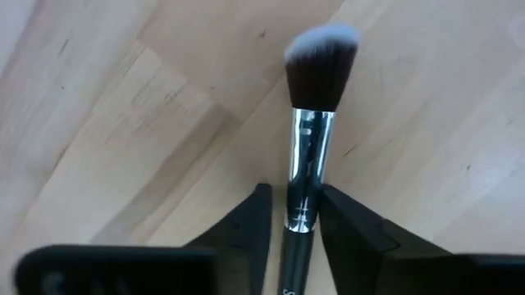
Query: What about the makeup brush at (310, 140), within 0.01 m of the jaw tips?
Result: no
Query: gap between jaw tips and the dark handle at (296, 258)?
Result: Roughly 2.4 cm.
